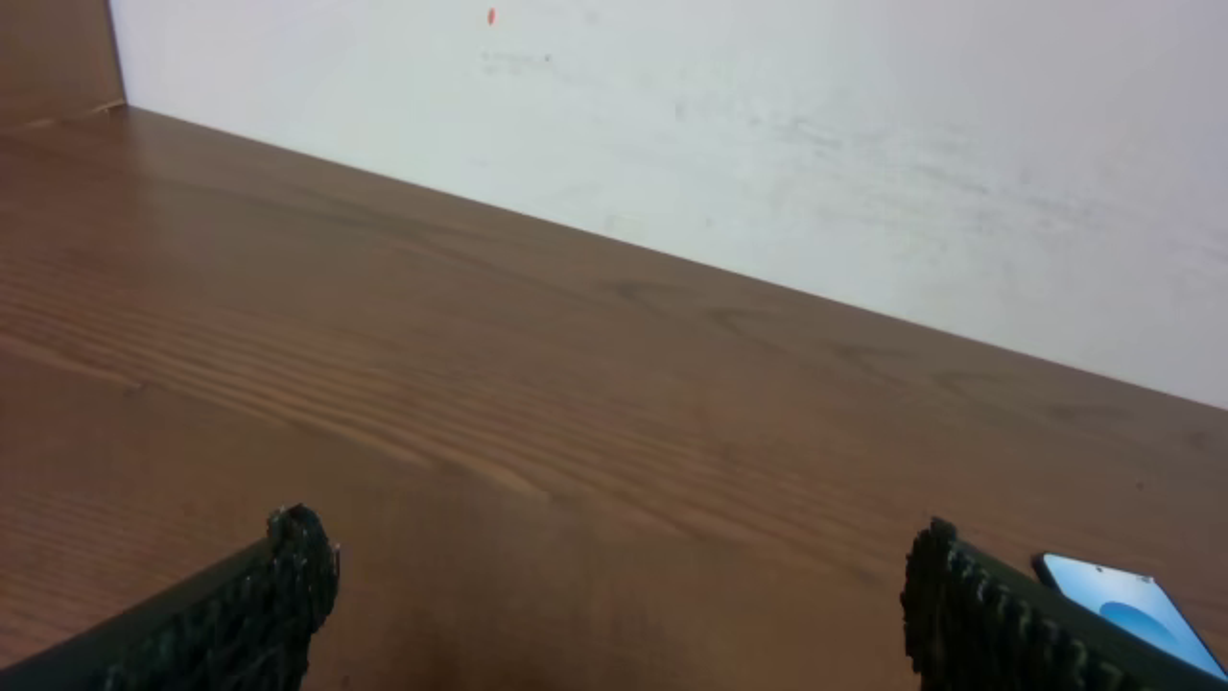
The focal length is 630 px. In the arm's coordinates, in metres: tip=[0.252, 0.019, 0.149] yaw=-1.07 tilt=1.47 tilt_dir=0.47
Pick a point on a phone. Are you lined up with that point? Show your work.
Phone: pixel (1123, 595)
Spot straight below the gripper: below the image
Error right in the image ≈ 0.333 m
Error up in the image ≈ 0.159 m
Image right, in the arm's axes = (cos(yaw), sin(yaw)) = (cos(-1.07), sin(-1.07)) = (0.480, -0.877)
Image up, in the arm's axes = (-sin(yaw), cos(yaw)) = (0.877, 0.480)
Move = error right × image right + error up × image up = 0.333 × (0.480, -0.877) + 0.159 × (0.877, 0.480) = (0.299, -0.216) m
New position = tip + move = (0.252, 0.019) + (0.299, -0.216) = (0.551, -0.197) m
Distance to move = √(0.299² + (-0.216)²) = 0.369 m
Lined up (within 0.02 m)? 0.369 ≥ 0.02, so no
